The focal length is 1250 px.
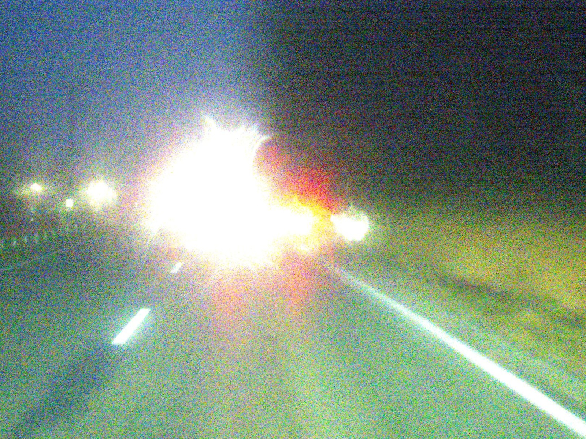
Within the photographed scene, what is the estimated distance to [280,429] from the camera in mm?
8760

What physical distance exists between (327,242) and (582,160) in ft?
22.0

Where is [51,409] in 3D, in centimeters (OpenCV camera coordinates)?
(-186, 145, 962)

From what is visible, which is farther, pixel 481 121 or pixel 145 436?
pixel 481 121

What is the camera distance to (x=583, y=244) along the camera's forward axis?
65.9 ft

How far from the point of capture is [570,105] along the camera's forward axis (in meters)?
26.3

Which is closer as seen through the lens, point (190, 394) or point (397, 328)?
point (190, 394)

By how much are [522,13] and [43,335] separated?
1495 centimetres

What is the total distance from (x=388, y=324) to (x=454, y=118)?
24.9 m

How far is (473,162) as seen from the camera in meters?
36.3

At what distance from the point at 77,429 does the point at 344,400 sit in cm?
254

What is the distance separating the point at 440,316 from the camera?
656 inches

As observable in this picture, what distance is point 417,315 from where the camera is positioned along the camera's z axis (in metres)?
17.8

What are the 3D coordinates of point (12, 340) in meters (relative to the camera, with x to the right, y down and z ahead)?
(-3.25, 1.40, 14.55)

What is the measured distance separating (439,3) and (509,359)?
25148 mm

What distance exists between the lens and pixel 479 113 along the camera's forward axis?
3625 cm

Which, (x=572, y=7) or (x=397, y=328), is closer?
(x=397, y=328)

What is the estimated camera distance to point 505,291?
64.1ft

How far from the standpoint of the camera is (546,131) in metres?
29.9

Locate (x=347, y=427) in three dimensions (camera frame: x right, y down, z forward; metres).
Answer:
(0.38, 1.46, 8.88)

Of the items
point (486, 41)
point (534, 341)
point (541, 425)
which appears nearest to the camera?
point (541, 425)

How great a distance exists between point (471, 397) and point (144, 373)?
327 cm

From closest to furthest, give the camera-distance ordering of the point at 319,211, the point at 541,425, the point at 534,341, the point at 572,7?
the point at 541,425 → the point at 534,341 → the point at 572,7 → the point at 319,211
